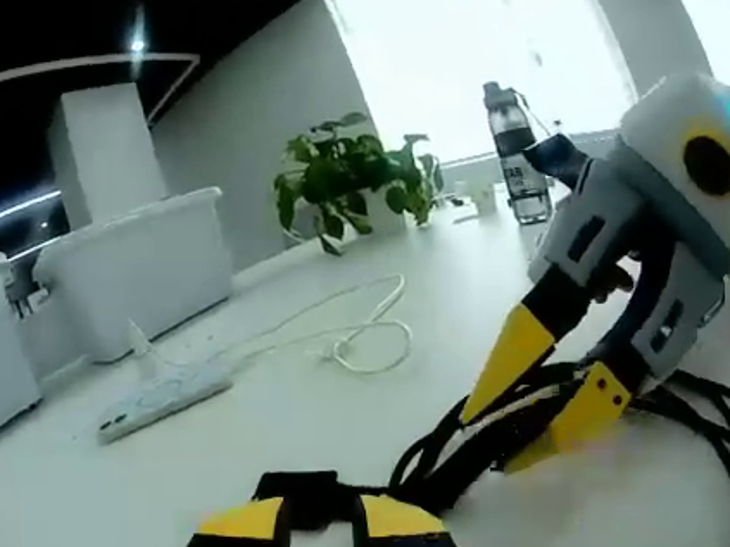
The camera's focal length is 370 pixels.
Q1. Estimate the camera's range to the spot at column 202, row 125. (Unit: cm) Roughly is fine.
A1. The camera is 326 cm from the spot at column 202, row 125.

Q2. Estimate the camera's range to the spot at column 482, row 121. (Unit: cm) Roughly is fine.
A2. 211 cm.

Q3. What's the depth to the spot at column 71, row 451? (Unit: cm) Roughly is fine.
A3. 23 cm.

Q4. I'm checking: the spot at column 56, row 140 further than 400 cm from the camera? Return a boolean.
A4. False

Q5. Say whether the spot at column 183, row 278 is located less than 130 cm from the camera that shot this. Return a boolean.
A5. True

